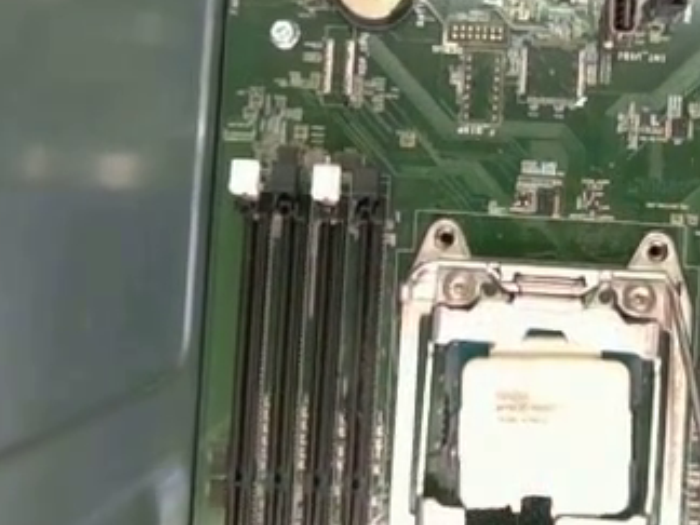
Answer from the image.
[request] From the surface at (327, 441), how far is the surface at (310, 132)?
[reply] About 8.2 cm
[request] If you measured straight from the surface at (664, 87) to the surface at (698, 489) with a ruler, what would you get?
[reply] About 10.5 cm
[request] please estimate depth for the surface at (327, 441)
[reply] About 23.1 cm
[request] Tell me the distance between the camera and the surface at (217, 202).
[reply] About 23.5 cm
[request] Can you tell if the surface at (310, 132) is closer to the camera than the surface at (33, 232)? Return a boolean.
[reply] False
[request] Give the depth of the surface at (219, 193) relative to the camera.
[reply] About 23.6 cm
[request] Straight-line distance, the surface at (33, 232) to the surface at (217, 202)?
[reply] About 8.4 cm
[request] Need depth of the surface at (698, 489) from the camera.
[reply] About 21.6 cm
